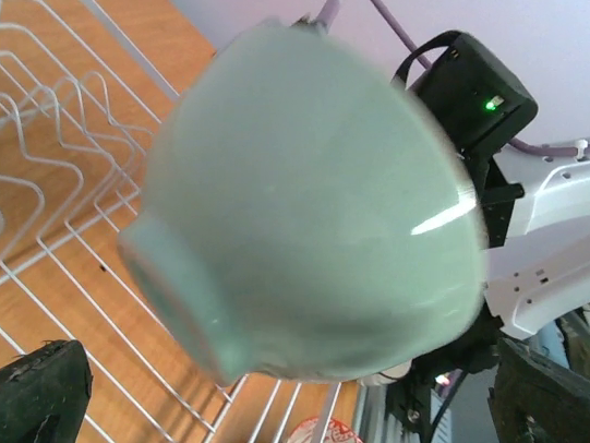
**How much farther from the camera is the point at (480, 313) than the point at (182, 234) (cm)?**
39

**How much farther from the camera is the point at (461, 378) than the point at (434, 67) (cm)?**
27

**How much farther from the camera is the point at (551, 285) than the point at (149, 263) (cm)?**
35

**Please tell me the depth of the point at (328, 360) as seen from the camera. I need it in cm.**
10

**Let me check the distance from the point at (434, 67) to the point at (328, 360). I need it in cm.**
23

